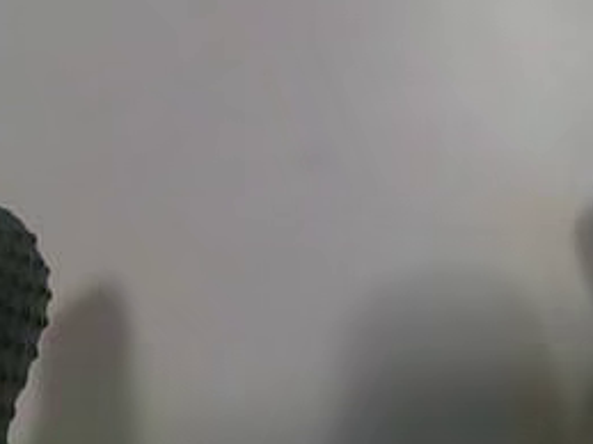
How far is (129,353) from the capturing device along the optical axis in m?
0.134

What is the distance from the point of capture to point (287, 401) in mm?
127

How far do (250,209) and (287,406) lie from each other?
0.031 m

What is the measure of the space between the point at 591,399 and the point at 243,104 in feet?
0.228

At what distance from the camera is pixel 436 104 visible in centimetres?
14.7

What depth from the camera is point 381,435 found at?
12.4cm

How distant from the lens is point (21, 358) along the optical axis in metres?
0.095

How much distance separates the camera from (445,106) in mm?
147

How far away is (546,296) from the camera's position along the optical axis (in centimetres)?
13.0

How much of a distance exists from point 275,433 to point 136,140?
5.5cm

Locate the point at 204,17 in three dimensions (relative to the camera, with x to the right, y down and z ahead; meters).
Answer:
(-0.016, -0.037, 0.165)

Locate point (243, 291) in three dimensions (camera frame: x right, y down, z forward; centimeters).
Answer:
(-0.8, 1.0, 13.6)

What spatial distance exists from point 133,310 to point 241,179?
0.026 meters

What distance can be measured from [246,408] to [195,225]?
3.0 cm

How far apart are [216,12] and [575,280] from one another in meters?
0.078

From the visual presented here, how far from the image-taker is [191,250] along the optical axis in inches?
5.53

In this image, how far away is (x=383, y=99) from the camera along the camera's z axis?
0.489 ft

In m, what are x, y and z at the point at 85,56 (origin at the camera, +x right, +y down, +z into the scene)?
(-0.038, -0.030, 0.164)
